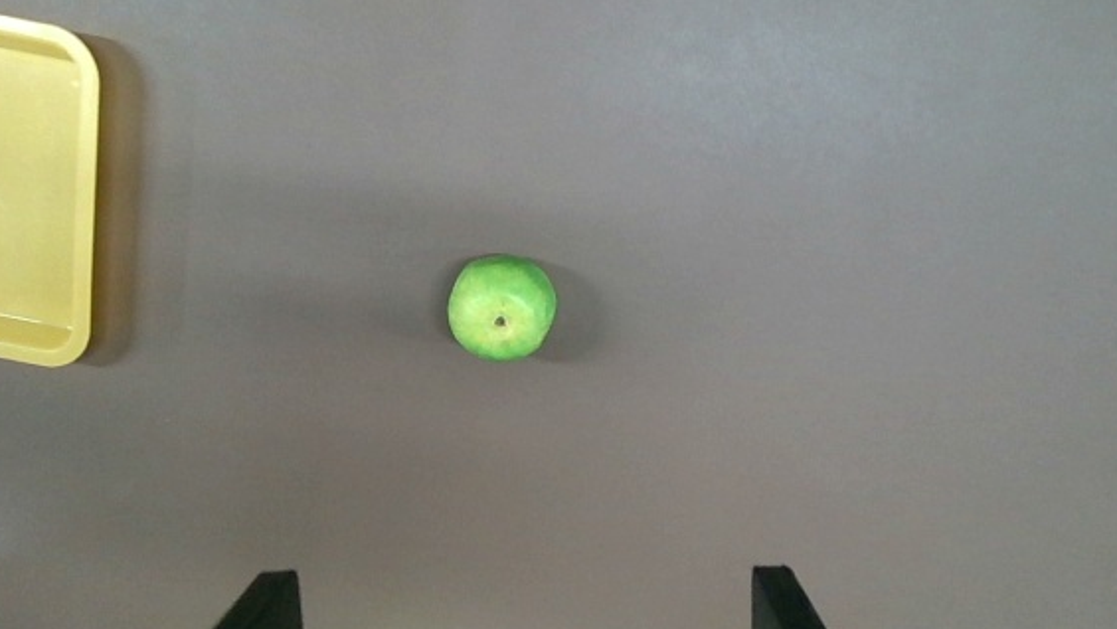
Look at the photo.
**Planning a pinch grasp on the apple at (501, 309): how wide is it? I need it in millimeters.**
Edge to edge, the apple at (501, 309) spans 75 mm.

